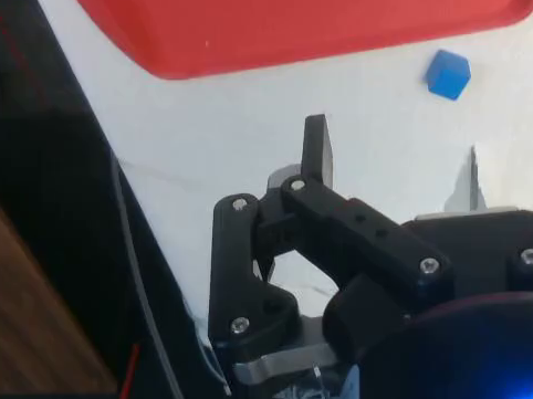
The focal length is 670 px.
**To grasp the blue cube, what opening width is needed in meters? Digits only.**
0.037

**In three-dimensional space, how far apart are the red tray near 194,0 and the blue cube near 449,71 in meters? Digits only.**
0.228

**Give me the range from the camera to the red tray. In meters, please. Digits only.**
0.578

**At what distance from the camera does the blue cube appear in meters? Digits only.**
0.589

